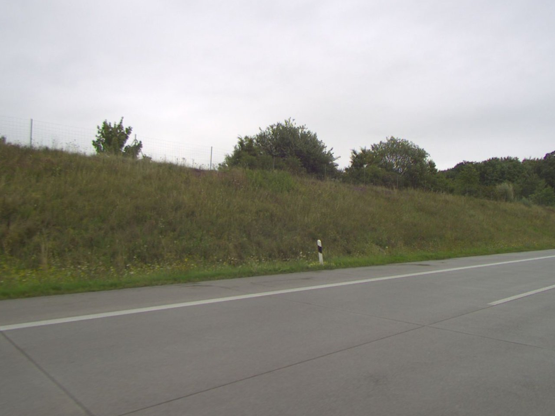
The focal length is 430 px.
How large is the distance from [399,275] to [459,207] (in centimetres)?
3363

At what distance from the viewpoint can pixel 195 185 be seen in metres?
23.5

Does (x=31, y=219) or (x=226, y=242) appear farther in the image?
(x=226, y=242)

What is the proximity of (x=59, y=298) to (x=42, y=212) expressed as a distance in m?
7.61

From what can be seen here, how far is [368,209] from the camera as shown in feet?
101

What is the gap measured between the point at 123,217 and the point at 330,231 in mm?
11132

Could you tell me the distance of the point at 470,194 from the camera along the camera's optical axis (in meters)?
53.8

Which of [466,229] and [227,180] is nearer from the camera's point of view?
[227,180]

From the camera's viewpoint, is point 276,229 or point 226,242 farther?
point 276,229

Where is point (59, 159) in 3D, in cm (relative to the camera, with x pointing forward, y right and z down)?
(1987, -1012, -219)

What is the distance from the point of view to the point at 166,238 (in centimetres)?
1623

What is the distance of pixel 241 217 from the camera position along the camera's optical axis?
69.1ft

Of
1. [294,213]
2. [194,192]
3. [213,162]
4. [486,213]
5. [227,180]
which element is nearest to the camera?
[194,192]

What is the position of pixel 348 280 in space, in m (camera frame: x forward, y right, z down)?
(12.23, 2.03, 1.96)

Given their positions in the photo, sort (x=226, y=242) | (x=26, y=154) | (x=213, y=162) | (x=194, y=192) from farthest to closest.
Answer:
(x=213, y=162) > (x=194, y=192) > (x=26, y=154) > (x=226, y=242)

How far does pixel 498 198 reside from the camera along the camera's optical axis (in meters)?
61.4

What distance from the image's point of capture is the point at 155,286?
10370 mm

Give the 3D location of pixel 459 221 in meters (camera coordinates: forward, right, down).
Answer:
(37.35, 15.58, 1.14)

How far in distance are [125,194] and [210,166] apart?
29.6 feet

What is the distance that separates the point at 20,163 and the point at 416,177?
4315 centimetres

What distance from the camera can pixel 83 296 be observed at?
350 inches

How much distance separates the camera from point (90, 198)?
1737cm

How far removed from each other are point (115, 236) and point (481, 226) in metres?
34.1
